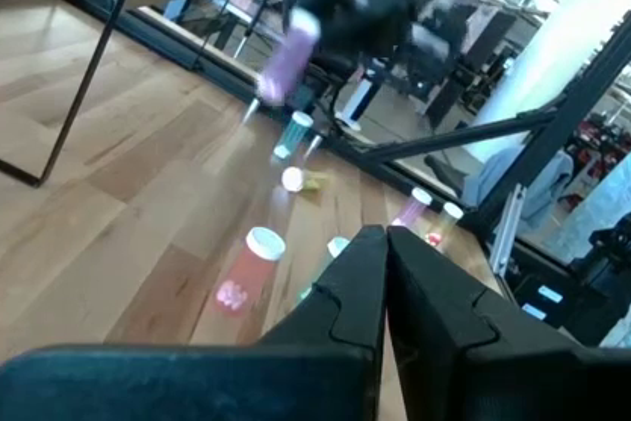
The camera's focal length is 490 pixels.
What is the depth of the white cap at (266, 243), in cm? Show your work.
Physical size ≈ 2.7 cm
Endpoints: (247, 234), (282, 252)
Size in the image = √((282 - 247)² + (252 - 234)²) = 39 px
Distance from the camera = focal length × physical size / size in the image = 490 × 2.7 / 39 = 33.9 cm
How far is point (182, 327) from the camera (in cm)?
31.4
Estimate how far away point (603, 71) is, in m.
0.716
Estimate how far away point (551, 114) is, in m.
0.743
